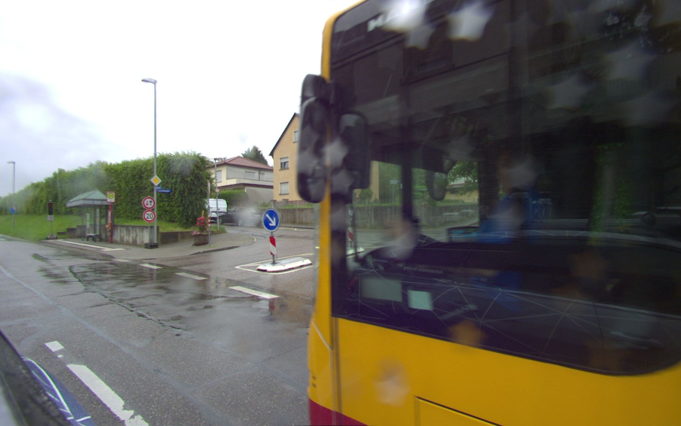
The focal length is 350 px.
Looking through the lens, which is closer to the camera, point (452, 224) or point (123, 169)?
point (452, 224)

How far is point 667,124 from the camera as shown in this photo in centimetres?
108

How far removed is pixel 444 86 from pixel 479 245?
11911 mm

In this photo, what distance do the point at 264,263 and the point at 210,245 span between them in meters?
5.88

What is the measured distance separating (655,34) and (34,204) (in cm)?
6009

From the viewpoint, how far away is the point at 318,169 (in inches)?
1412

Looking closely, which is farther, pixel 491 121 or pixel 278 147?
pixel 278 147

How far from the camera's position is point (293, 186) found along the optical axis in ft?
126

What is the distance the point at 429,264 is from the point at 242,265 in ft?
17.8

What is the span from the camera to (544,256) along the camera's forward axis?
8059 millimetres

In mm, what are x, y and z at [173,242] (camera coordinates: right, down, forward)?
(-8398, 1566, 18431)

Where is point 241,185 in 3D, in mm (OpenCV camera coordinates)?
(-11568, -3118, 43451)

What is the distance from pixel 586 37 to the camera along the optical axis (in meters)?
1.15

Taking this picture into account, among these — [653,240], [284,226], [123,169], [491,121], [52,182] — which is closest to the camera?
[653,240]

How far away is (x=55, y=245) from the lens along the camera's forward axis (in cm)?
2202

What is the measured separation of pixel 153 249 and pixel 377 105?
1789 centimetres

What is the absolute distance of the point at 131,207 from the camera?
25367 mm

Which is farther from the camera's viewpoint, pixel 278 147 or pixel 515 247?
pixel 278 147

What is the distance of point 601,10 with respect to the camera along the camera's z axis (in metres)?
1.13

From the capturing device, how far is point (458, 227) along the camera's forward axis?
21.7 metres

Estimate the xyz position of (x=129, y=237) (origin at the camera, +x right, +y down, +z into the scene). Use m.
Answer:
(-11.16, 1.36, 19.22)

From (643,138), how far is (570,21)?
0.44 metres

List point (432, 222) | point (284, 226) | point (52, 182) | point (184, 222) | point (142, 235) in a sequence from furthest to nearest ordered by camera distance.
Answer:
point (52, 182) → point (432, 222) → point (184, 222) → point (142, 235) → point (284, 226)
